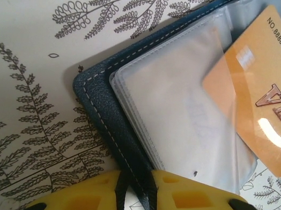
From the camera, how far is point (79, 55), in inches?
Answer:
Point (79, 55) sits about 3.0 inches away.
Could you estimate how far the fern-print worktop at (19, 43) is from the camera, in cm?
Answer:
I'd estimate 6.7 centimeters.
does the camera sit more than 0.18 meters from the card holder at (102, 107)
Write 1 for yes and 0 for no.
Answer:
0
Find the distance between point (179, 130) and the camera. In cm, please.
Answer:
Depth: 9.8 centimeters.
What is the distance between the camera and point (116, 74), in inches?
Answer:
3.1 inches.
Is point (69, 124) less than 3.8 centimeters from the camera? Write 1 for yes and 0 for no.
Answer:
0
